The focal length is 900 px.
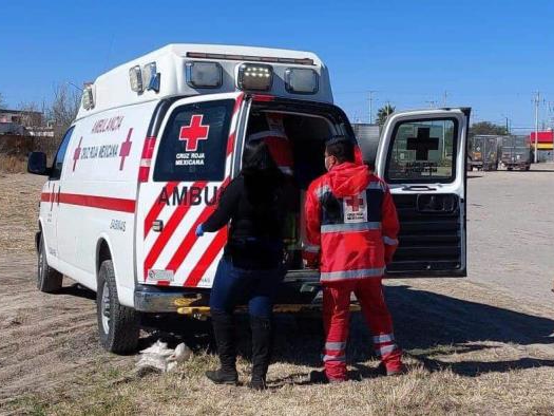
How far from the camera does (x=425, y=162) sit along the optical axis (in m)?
8.12

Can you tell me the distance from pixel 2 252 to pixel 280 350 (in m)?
9.89

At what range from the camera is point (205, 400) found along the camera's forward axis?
6.32 metres

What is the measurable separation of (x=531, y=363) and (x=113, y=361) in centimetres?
353

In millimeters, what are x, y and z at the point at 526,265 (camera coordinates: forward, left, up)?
(15691, -4373, -1010)

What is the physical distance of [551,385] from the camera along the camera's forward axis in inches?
263

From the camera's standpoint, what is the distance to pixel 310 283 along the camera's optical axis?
7.28 m

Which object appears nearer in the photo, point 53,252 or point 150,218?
point 150,218

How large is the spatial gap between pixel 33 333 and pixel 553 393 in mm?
5112

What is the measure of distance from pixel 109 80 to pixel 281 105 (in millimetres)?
2837

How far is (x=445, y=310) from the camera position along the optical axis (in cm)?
1046

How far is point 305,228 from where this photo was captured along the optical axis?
726cm

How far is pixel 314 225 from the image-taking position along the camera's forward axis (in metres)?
6.73

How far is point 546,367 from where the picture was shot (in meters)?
7.31

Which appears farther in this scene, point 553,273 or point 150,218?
point 553,273

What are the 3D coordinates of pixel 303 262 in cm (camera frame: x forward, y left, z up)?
(767, -22, -46)

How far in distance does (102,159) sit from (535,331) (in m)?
4.70

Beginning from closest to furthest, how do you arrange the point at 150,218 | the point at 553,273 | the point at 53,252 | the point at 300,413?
the point at 300,413
the point at 150,218
the point at 53,252
the point at 553,273

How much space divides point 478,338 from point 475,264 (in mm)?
7192

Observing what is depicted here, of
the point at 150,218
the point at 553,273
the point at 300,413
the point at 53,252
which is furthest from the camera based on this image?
the point at 553,273

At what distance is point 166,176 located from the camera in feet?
23.3

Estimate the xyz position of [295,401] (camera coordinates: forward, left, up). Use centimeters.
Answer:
(623, -13, -134)
